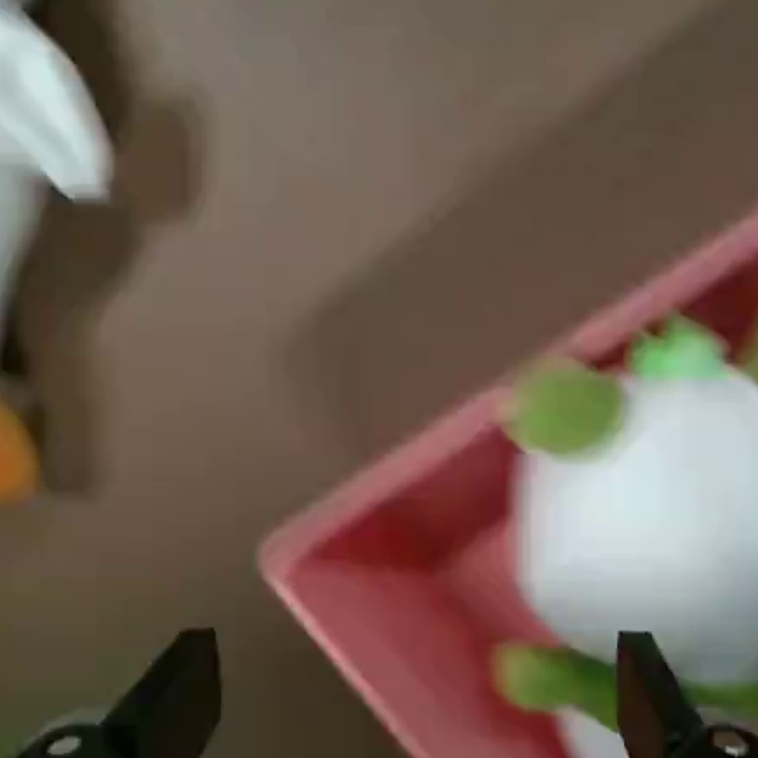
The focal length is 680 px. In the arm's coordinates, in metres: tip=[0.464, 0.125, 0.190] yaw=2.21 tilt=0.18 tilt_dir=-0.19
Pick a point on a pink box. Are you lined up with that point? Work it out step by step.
Pink box: at (393, 572)
Going straight down, the gripper lands at: (477, 473)
Offset right in the picture ≈ -0.041 m
Offset up in the picture ≈ -0.058 m
Picture right, in the arm's axes = (cos(yaw), sin(yaw)) = (cos(2.21), sin(2.21)) = (-0.597, 0.803)
Picture up, in the arm's axes = (-sin(yaw), cos(yaw)) = (-0.803, -0.597)
Move = offset right · picture right + offset up · picture up = -0.041 · (-0.597, 0.803) + (-0.058) · (-0.803, -0.597) = (0.071, 0.002) m
Target = tip + move = (0.464, 0.125) + (0.071, 0.002) = (0.535, 0.127) m
Distance to move = √(0.071² + 0.002²) = 0.071 m
Lined up (within 0.02 m)? 0.071 ≥ 0.02, so no
